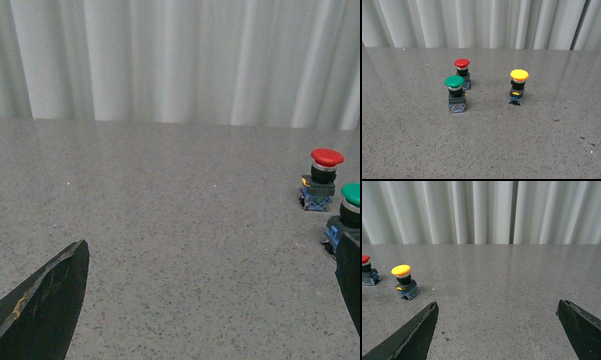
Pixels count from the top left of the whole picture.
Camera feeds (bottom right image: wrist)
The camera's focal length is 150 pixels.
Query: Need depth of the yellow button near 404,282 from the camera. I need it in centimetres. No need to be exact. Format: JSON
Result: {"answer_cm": 33}
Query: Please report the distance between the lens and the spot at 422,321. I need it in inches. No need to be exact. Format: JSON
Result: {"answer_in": 3}
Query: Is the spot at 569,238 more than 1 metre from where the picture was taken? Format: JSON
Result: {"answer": false}
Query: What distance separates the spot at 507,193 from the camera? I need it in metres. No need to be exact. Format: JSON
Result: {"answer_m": 0.59}
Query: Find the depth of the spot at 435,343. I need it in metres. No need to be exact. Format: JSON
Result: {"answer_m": 0.25}
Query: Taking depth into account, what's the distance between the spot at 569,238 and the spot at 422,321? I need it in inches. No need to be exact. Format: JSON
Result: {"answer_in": 30}
